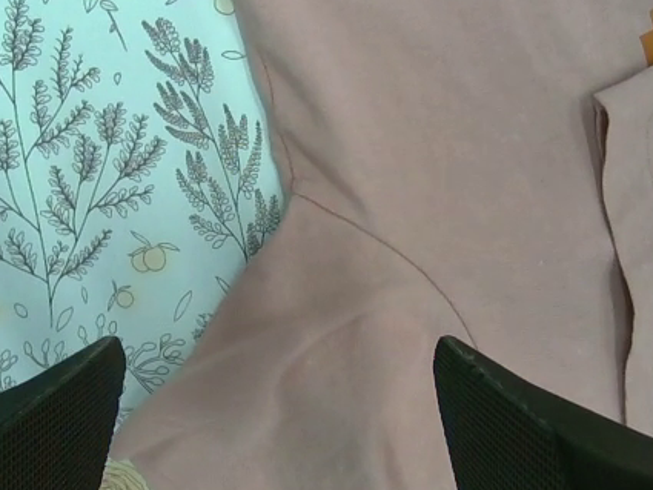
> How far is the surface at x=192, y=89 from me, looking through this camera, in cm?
It's roughly 22.3 centimetres from the lens.
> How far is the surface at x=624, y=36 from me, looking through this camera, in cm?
It's roughly 23.4 centimetres from the lens.
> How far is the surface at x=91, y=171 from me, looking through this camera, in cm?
It's roughly 22.3 centimetres from the lens.
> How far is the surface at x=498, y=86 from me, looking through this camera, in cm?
It's roughly 23.2 centimetres from the lens.
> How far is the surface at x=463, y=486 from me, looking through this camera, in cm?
It's roughly 12.7 centimetres from the lens.
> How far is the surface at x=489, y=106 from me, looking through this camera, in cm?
It's roughly 23.4 centimetres from the lens.
